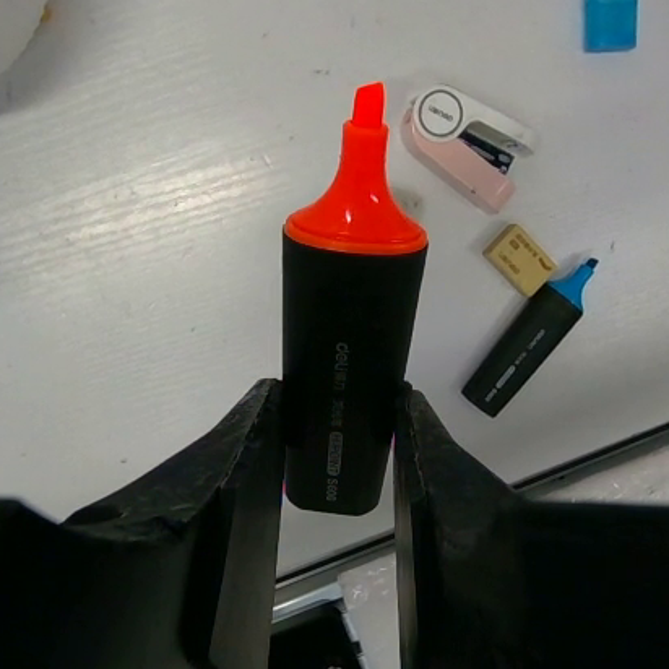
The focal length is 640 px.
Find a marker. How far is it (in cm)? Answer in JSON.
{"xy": [552, 312], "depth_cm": 33.0}
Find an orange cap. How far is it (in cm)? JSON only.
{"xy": [358, 216], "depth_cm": 11.6}
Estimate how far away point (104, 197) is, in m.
0.301
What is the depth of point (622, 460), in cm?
36.5
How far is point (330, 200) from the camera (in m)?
0.117
